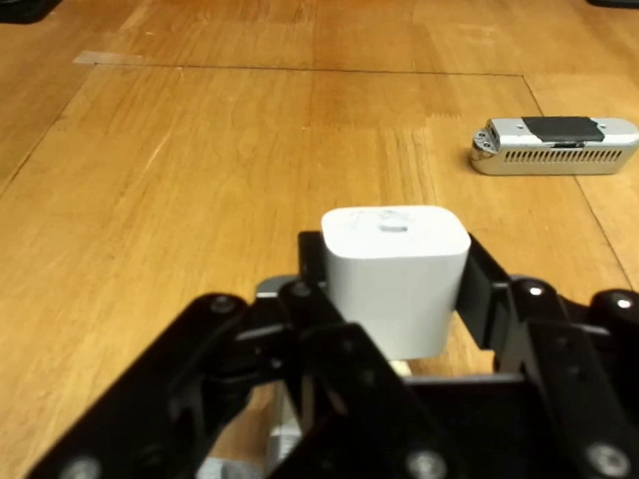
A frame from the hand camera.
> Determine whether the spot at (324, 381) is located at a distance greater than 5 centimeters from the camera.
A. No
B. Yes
B
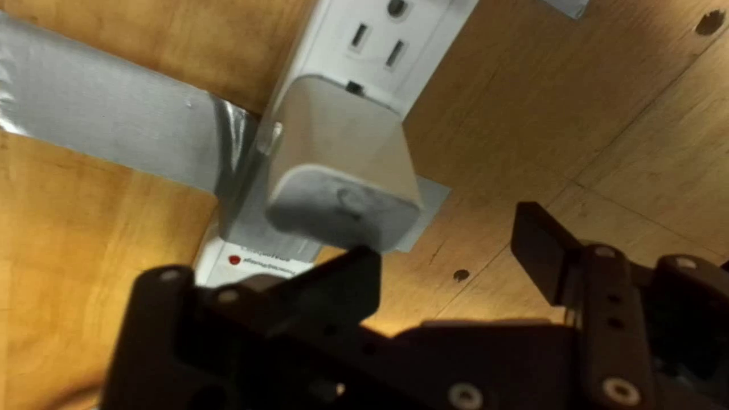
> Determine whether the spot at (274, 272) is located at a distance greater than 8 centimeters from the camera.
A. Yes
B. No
A
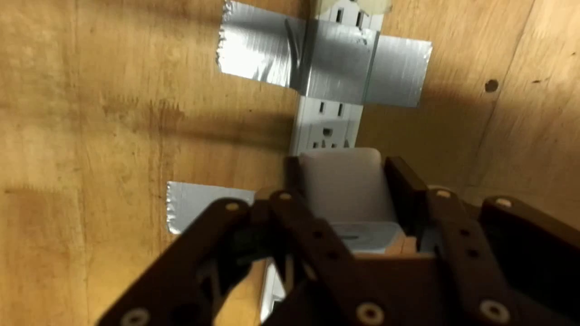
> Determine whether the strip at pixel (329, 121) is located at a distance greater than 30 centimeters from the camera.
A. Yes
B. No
B
